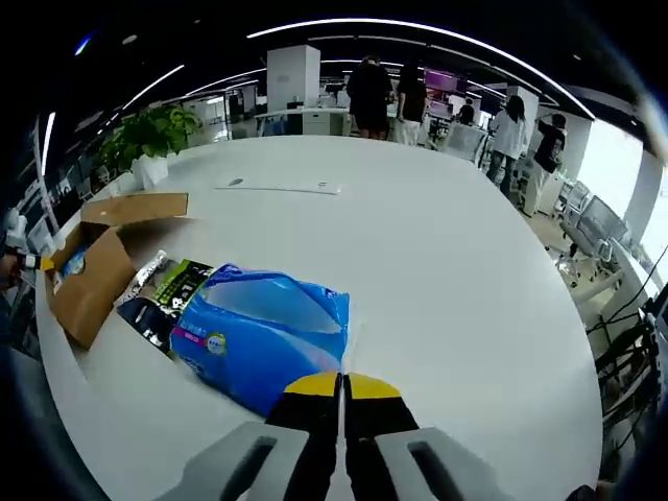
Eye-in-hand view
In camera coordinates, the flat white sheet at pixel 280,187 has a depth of 41.5 cm.
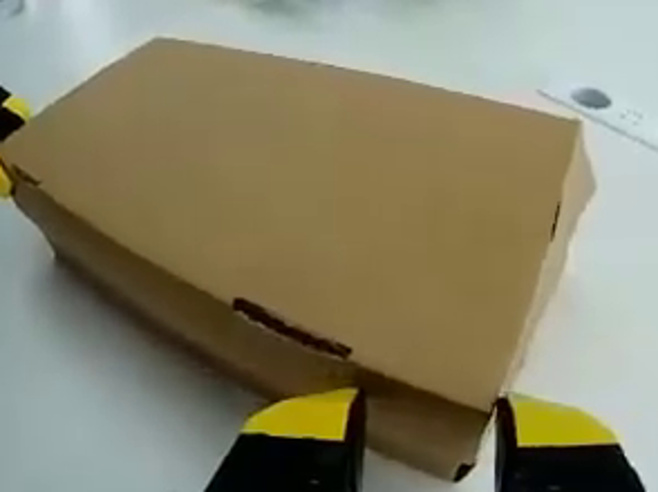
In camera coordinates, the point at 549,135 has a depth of 17.4 cm.
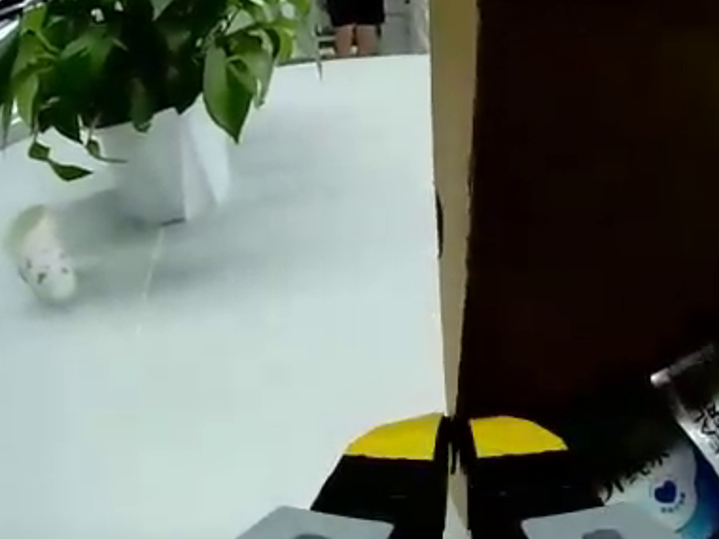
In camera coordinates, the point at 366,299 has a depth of 31.5 cm.
